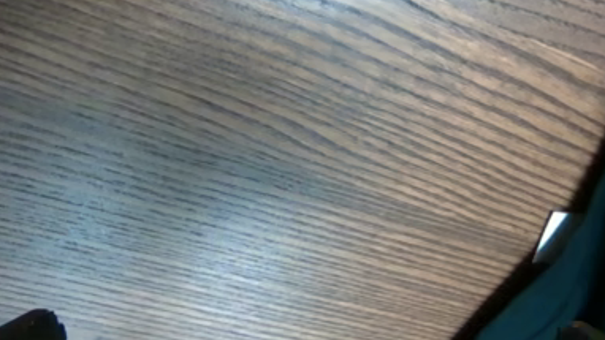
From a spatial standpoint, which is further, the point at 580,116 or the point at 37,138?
the point at 580,116

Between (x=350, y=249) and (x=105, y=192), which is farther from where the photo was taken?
(x=350, y=249)

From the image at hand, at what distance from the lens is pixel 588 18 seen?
0.176 metres

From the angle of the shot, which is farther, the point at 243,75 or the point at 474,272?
the point at 474,272

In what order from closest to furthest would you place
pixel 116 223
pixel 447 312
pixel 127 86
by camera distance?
pixel 127 86
pixel 116 223
pixel 447 312

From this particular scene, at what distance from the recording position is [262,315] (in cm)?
21.2

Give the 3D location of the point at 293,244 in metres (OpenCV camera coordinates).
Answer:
(-0.003, 0.029, 0.199)

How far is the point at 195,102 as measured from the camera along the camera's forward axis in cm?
16.8

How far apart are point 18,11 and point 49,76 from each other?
0.020 m

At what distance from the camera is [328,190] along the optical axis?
191mm

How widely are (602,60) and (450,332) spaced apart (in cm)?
13.1

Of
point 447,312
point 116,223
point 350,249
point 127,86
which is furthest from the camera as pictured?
point 447,312

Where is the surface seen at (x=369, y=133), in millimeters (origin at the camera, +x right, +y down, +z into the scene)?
(24, -13, 183)

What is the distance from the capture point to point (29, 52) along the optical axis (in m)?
0.154

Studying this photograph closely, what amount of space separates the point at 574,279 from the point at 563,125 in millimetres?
72

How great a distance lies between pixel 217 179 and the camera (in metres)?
0.182

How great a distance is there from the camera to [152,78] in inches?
6.42

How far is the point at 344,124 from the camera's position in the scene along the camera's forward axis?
180 millimetres

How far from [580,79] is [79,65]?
173 mm

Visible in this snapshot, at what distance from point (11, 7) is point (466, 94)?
148mm

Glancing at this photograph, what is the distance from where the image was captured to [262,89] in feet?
0.557

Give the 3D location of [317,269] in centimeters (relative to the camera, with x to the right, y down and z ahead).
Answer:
(0.6, 4.0, 20.6)
